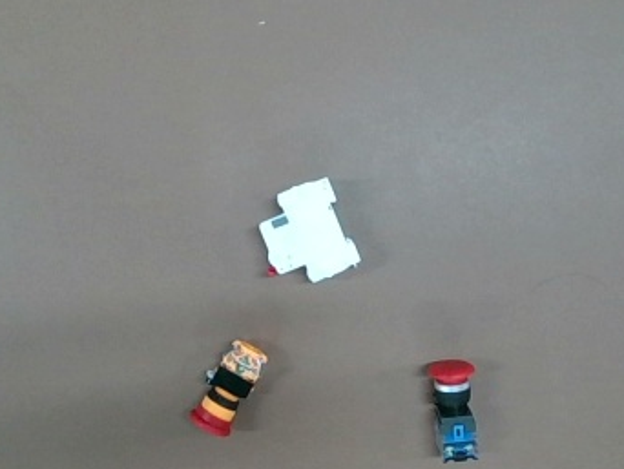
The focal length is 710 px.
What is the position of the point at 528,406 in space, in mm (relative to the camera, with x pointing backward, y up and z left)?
(-599, -148, -186)

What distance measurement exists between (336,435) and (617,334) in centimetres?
25.6

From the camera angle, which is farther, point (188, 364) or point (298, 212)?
point (188, 364)

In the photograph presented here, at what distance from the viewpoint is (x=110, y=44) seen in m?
0.603

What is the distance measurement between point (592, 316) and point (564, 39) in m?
0.236

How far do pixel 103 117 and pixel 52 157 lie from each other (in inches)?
2.20

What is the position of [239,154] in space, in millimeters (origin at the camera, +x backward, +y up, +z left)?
(-601, 68, 61)

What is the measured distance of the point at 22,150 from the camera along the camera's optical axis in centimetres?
60.8

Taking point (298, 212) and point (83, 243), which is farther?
point (83, 243)

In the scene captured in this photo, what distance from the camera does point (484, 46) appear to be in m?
0.591

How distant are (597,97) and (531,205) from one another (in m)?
0.106

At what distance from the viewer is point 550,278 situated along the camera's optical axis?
0.595 metres

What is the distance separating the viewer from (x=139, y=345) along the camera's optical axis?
61.0cm

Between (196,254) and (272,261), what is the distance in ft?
0.249

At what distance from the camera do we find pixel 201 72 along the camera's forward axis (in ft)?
1.971

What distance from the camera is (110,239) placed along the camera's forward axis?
0.608 meters

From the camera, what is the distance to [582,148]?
59.0cm

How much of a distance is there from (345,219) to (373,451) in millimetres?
202

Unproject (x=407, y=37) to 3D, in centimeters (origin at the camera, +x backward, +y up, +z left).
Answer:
(-59.3, 16.5, -8.0)

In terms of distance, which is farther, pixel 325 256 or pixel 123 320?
pixel 123 320

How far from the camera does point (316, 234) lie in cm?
56.6
